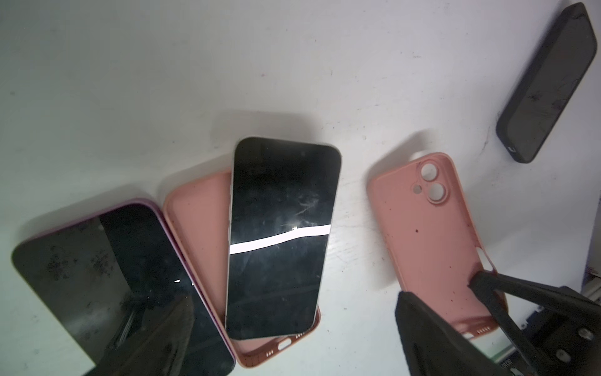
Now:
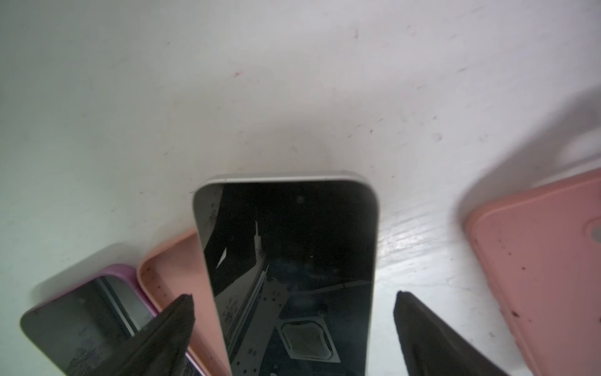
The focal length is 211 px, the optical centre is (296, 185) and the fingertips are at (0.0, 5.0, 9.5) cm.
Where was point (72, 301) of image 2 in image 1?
[88, 229]
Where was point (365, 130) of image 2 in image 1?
[330, 126]
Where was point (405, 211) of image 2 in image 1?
[345, 178]
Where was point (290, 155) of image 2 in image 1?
[287, 131]
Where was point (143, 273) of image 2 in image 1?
[164, 206]
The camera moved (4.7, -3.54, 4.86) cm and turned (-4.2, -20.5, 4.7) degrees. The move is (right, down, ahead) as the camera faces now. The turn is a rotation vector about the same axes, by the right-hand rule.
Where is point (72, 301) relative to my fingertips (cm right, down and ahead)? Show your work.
Match in image 1: (88, 229)
Lens distortion: small
With the camera's turn undone = (88, 229) rotated by (4.2, 20.5, -4.7) degrees = (206, 216)
Disparity in x = 206 - 72 = 134 px
Pixels from centre = 206 - 296 = -90 px
Depth = (focal length · move right - pixels from centre · move ahead) / disparity = (211 · 4.7 - (-90) · 4.86) / 134 = (991.7 - (-437.4)) / 134 = 1429.1 / 134 = 10.7 cm
Right of the camera ≈ -11.4 cm
Down from the camera ≈ 5.5 cm
Offset = (right, down, depth) - fingertips = (-11.4, 5.5, 10.7) - (0.0, 5.0, 9.5) = (-11.4, 0.5, 1.2) cm
Would closing now pinch that exact spot? no
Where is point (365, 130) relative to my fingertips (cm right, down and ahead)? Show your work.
Match in image 1: (330, 126)
Lens distortion: small
With the camera's turn undone = (330, 126) rotated by (4.2, 20.5, -4.7) degrees = (411, 93)
Disparity in x = 411 - 365 = 46 px
Pixels from centre = 411 - 296 = 115 px
Depth = (focal length · move right - pixels from centre · move ahead) / disparity = (211 · 4.7 - 115 · 4.86) / 46 = (991.7 - 558.9) / 46 = 432.8 / 46 = 9.4 cm
Right of the camera ≈ 3.0 cm
Down from the camera ≈ -2.3 cm
Offset = (right, down, depth) - fingertips = (3.0, -2.3, 9.4) - (0.0, 5.0, 9.5) = (3.0, -7.3, -0.1) cm
Would closing now pinch that exact spot? no
